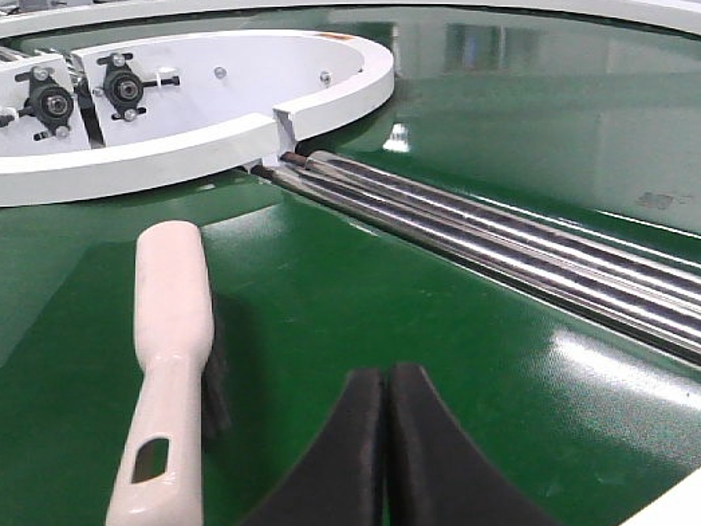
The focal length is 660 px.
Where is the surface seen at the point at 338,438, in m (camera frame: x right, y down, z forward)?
(-0.002, 0.024, 0.093)

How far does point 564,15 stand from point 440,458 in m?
1.348

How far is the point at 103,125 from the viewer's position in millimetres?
1096

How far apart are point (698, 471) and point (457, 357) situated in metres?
0.152

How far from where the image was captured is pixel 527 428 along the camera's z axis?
31.5 cm

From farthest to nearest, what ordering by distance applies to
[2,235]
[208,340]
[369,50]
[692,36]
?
[692,36], [369,50], [2,235], [208,340]

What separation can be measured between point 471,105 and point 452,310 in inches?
17.88

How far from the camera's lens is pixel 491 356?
0.366m

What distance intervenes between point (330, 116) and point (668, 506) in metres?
0.559

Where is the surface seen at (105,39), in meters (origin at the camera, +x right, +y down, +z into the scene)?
(-0.513, -0.470, 1.415)

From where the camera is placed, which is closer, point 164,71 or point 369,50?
point 369,50

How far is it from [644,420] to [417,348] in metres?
0.124

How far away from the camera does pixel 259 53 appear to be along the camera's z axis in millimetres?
1099

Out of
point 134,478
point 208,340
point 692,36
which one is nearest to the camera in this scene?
point 134,478

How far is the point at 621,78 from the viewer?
0.846 meters

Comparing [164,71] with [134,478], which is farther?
[164,71]

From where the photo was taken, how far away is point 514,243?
48.7 cm

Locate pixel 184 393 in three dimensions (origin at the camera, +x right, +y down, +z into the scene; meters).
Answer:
(-0.062, 0.049, 0.252)

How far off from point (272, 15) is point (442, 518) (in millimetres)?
1601

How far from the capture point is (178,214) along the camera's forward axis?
57.3 centimetres

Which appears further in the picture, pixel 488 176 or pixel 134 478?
pixel 488 176

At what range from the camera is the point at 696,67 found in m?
0.862

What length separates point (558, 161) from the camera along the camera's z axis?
619 millimetres
